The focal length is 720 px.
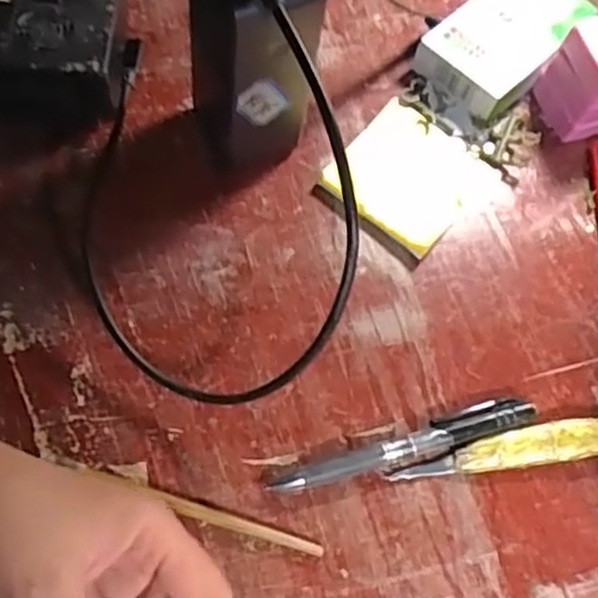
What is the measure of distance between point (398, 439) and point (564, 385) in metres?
0.10

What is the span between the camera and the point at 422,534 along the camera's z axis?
14.07 inches

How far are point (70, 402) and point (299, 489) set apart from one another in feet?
0.40

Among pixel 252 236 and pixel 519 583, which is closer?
pixel 519 583

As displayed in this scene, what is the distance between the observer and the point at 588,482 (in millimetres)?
374

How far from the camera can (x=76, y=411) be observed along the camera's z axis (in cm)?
36.2

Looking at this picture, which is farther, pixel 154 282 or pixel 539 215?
pixel 539 215

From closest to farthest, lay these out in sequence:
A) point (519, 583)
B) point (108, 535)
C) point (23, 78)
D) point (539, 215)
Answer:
point (108, 535), point (519, 583), point (23, 78), point (539, 215)

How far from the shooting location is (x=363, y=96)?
1.494ft

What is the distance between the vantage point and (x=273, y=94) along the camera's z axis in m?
0.37

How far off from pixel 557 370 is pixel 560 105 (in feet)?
0.52

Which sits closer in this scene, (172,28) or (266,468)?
(266,468)

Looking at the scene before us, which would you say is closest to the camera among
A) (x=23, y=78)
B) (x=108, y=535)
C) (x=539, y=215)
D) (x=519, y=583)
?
(x=108, y=535)

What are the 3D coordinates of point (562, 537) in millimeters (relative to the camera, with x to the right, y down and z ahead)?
(127, 116, 363)

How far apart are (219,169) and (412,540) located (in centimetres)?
22.8

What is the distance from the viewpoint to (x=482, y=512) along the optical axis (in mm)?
363

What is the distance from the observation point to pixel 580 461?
0.38 meters

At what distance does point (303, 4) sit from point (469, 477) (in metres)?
0.24

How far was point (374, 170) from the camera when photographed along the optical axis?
0.42m

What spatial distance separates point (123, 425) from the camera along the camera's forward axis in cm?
36.2

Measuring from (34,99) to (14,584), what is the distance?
27.8cm

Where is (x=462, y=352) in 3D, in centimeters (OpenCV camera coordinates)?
(8.7, 2.9, 39.7)

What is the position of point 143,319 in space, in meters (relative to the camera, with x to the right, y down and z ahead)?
(-0.084, 0.011, 0.384)
